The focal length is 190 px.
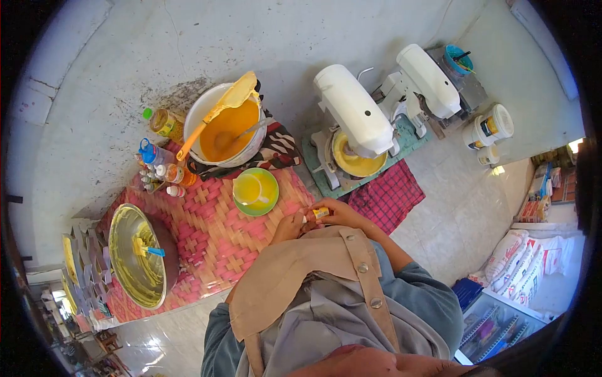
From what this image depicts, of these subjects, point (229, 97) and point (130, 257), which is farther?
point (130, 257)

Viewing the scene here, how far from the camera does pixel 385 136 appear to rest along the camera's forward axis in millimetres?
627

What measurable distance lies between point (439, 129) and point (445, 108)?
681mm

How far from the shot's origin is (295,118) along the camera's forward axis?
3.594ft

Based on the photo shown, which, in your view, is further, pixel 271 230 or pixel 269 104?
pixel 269 104

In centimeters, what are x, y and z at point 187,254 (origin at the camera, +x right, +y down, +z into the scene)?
(-40.0, 24.6, 58.5)

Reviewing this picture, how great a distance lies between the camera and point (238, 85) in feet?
1.581

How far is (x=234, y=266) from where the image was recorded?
0.564 metres

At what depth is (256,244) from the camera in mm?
564

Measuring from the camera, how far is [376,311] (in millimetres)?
178

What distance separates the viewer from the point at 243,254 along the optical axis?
0.568 metres

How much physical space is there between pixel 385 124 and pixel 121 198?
1229mm

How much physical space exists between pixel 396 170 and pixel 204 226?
1242 millimetres

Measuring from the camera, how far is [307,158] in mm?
1305

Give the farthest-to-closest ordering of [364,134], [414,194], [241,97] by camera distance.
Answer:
[414,194], [364,134], [241,97]

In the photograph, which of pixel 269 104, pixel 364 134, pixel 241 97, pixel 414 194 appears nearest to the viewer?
pixel 241 97

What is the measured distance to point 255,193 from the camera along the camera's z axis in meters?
0.497

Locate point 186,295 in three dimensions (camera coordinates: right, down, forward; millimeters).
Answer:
(-431, 422, 569)

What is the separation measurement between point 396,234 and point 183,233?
4.229ft

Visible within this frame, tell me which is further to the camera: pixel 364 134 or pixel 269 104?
pixel 269 104

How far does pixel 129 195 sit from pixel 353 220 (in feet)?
3.118

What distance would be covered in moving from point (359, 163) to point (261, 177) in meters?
0.548

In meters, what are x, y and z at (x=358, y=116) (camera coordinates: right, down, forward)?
(0.214, -0.246, 0.622)
